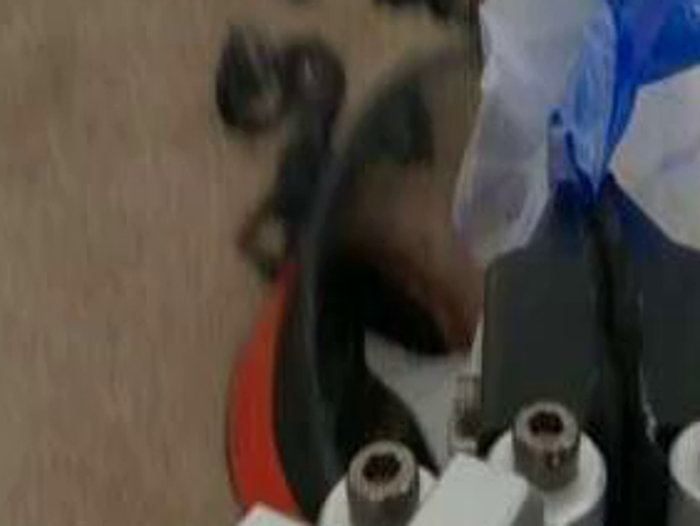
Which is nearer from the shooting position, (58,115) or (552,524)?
(552,524)

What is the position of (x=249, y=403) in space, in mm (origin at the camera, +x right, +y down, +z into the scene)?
(-63, 71, 576)

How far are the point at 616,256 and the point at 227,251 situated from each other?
1.728 feet

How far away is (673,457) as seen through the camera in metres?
0.085

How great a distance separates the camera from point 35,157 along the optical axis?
1.948ft

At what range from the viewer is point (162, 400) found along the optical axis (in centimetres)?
59.2

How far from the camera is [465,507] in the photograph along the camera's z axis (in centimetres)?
7.8

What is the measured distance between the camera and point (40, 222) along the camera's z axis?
588 millimetres

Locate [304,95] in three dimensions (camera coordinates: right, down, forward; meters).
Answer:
(-0.032, -0.101, 0.665)

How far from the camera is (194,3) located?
2.133ft

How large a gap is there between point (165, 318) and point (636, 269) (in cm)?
51.9

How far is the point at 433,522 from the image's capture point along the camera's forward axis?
7.7cm

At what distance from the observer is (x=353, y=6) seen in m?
0.696

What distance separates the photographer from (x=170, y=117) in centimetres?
62.9

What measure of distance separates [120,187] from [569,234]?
523 mm

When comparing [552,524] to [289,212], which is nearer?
[552,524]

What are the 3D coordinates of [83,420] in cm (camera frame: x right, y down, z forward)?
(-16.8, 7.7, 57.4)

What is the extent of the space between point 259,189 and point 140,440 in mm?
160

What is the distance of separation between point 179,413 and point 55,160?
0.154 metres

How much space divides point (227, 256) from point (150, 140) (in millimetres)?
83

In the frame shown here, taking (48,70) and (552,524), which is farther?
(48,70)
